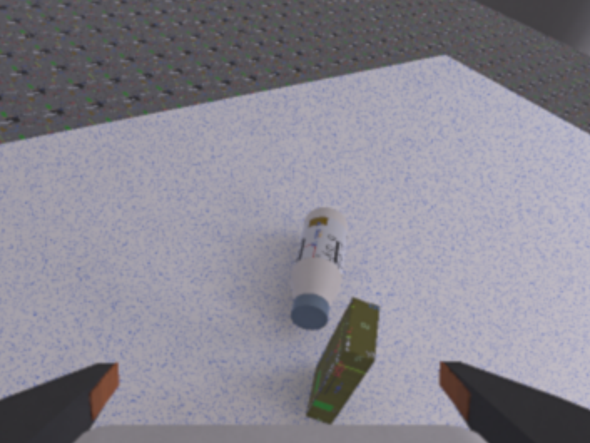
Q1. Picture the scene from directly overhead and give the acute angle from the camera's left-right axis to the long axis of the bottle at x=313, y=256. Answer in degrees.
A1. 81°

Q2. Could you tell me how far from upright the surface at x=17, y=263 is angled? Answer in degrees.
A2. 90°

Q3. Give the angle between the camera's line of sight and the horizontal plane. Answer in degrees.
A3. 39°

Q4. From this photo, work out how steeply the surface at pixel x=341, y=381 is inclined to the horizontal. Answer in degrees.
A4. 90°

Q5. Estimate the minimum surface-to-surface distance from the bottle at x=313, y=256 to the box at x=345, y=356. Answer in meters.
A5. 0.03 m

